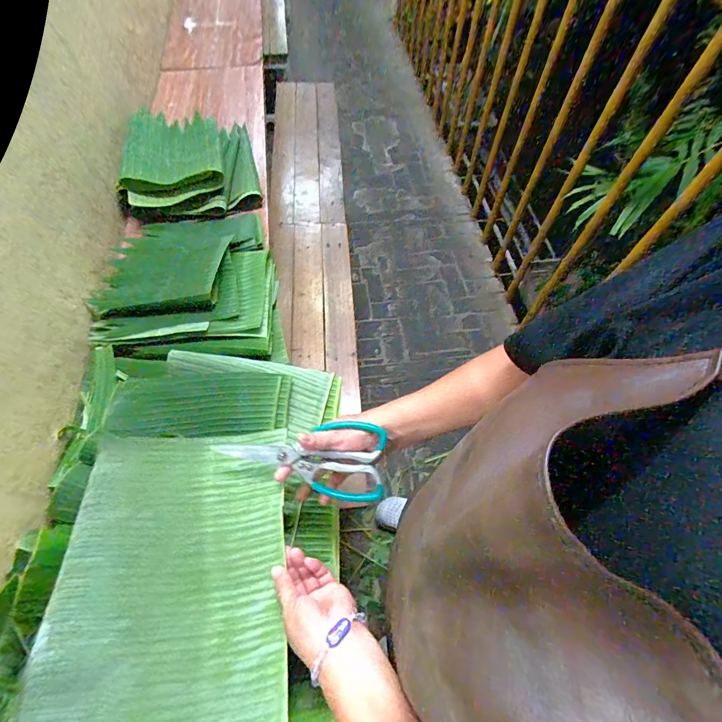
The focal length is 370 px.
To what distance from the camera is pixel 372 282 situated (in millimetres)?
1635

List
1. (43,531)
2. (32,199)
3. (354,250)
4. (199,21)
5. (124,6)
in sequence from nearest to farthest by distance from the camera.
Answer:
1. (43,531)
2. (32,199)
3. (124,6)
4. (199,21)
5. (354,250)

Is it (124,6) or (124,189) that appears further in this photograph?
(124,6)

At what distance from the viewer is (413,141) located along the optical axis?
2.000m

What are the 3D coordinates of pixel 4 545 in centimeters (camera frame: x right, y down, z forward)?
(-42.4, 22.0, 43.7)

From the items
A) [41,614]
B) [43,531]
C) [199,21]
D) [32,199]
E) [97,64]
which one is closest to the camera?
[41,614]

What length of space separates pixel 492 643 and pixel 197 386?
0.539 metres

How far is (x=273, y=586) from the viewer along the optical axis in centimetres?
43.3

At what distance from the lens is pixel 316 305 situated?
1092 millimetres

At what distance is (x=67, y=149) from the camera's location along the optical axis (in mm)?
637

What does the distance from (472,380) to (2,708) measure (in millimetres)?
642

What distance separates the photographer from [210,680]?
0.396 m

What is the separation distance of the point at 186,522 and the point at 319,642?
0.224 meters

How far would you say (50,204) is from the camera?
58.7cm

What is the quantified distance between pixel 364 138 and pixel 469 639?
218.6 centimetres

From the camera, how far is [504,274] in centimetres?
170.3

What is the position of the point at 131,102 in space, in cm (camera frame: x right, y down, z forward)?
(-53.4, -60.1, 85.6)

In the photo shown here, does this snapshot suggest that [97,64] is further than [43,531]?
Yes

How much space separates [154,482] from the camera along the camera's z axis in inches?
19.69

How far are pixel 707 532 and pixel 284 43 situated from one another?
2.289 metres

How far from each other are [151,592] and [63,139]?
2.399 feet

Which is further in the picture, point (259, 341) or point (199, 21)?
point (199, 21)

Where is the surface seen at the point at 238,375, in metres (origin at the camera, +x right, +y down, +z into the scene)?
(-0.200, 0.024, 0.601)
